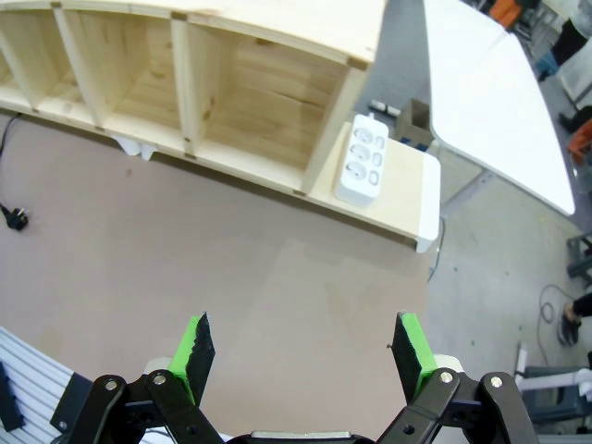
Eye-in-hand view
Less than 5 centimetres from the camera: is that where the spot at pixel (x=147, y=403) is? Yes or no?
no
What depth does the camera see the spot at pixel (x=482, y=199) at (cm)? Number only.
193.6
How far off is the spot at pixel (x=514, y=237) from whoever took this picture (cm)? Number only.
188.4
